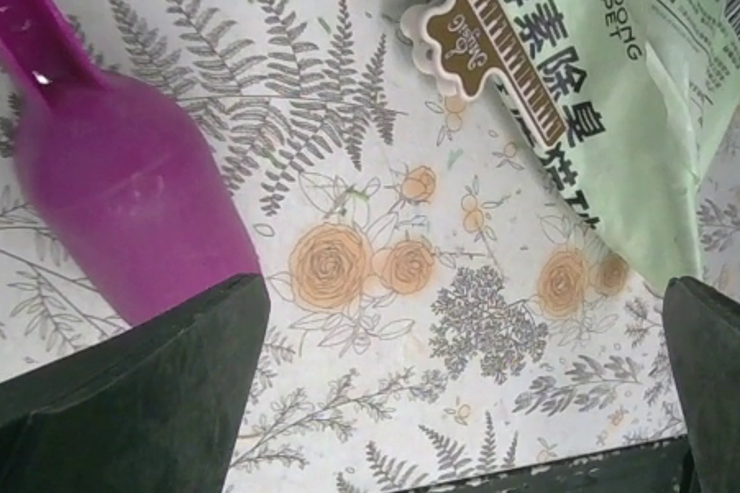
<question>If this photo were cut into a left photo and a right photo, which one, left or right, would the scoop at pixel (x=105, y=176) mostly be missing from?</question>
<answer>right</answer>
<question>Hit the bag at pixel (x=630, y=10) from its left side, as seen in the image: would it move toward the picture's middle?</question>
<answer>no</answer>
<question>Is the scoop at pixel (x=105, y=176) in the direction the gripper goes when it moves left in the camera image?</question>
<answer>yes</answer>
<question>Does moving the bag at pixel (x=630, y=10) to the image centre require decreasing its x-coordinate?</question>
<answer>yes</answer>
